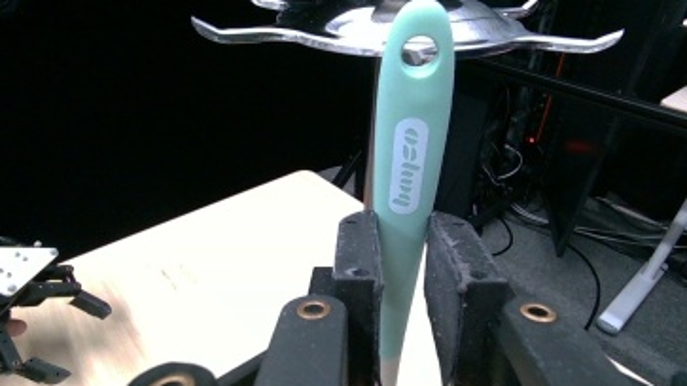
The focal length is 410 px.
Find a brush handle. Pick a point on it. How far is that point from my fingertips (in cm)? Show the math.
Where the fingertips would meet: pixel (393, 245), depth: about 11.2 cm
Brush handle: pixel (415, 86), depth: about 8.3 cm
Forward = object depth - fingertip depth = 8.3 - 11.2 = -2.9 cm
Right of the fingertips: about 0.2 cm
Down from the fingertips: about -3.4 cm
Total distance = sqrt(forward^2 + right^2 + down^2) = sqrt((-2.9)^2 + 0.2^2 + (-3.4)^2) = 4.5 cm
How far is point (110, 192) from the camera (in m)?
1.185
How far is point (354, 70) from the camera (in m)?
1.598
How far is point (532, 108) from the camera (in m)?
1.529
